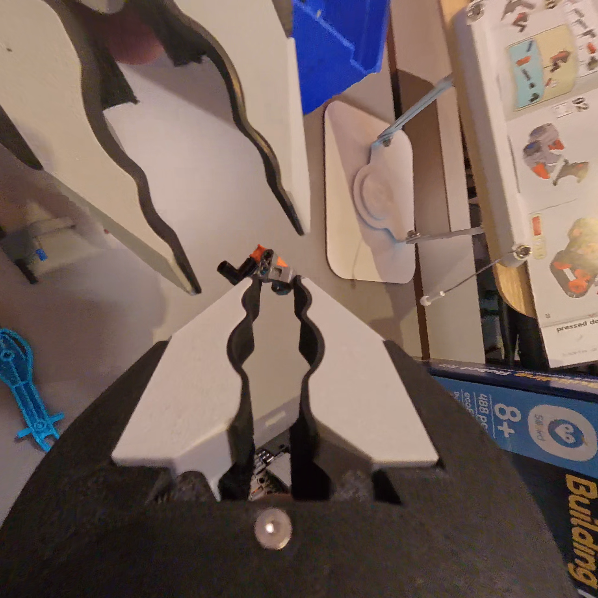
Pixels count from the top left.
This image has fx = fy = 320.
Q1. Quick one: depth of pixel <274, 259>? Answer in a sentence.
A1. Pixel <274, 259> lies at roughly 5.6in from the camera.

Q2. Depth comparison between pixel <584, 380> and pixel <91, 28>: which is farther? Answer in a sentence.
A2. Ranking pixel <584, 380> and pixel <91, 28> by depth, the farther comes out as pixel <584, 380>.

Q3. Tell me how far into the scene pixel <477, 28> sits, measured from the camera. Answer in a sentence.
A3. The camera is separated from pixel <477, 28> by 10.3in.

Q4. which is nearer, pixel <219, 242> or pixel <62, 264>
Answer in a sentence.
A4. From the camera's viewpoint, the closer of pixel <219, 242> and pixel <62, 264> is pixel <62, 264>.

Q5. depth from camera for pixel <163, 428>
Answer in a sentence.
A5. The depth at pixel <163, 428> is 2.6in.

